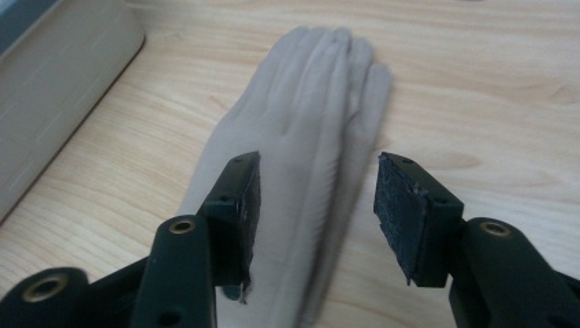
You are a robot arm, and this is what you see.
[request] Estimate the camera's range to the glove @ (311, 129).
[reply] 18.7 centimeters.
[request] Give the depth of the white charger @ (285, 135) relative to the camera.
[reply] White charger not visible.
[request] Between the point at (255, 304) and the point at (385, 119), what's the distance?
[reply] 13.7 centimeters.
